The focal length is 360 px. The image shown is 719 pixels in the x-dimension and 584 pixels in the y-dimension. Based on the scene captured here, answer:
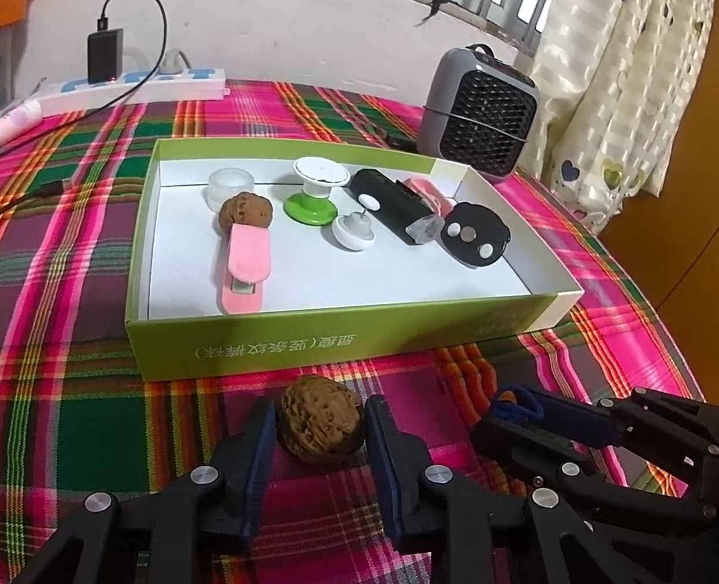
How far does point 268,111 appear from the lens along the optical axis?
0.35 metres

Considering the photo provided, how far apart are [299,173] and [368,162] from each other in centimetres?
7.4

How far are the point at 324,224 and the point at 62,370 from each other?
160 mm

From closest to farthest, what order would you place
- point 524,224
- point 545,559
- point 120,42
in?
1. point 545,559
2. point 524,224
3. point 120,42

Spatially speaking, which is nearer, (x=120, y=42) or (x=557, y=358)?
(x=557, y=358)

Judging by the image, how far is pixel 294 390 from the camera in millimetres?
110

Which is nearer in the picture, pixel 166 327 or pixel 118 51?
pixel 166 327

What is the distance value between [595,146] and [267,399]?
0.84m

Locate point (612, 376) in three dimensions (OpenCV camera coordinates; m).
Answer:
(0.186, 0.056, 0.207)

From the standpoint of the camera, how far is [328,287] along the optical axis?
177 millimetres

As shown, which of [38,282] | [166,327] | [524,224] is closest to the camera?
[166,327]

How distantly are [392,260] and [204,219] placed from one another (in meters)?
0.11

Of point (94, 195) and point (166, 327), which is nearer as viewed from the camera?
point (166, 327)

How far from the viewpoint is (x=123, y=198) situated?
0.593ft

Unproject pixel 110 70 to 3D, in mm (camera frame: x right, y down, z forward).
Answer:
(-271, -263, 276)

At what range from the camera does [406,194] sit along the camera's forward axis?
0.22 meters

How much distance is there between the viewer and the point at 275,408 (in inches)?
4.34

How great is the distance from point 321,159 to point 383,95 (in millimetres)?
471

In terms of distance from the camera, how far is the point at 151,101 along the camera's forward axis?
309mm

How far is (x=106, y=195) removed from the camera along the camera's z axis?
0.18 metres

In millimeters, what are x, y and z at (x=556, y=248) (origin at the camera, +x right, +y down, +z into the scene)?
(195, -45, 313)

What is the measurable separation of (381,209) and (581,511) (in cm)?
19.8

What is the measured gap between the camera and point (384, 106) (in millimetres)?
499
